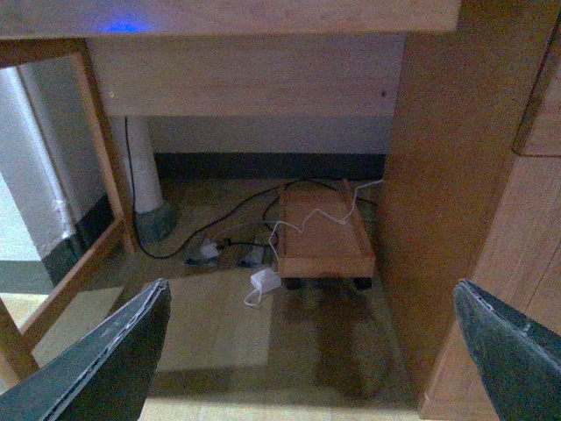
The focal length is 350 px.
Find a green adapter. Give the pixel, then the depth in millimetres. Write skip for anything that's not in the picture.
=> skip
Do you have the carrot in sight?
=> No.
How far does the spot at (530, 254) sit from the spot at (131, 277)?
=> 977mm.
Distance of the spot at (229, 231) relative to the spot at (169, 256)?
=> 227mm.
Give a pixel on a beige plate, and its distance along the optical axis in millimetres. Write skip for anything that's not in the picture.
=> skip
Point to a white adapter. Write skip for anything that's not in the picture.
=> (264, 281)
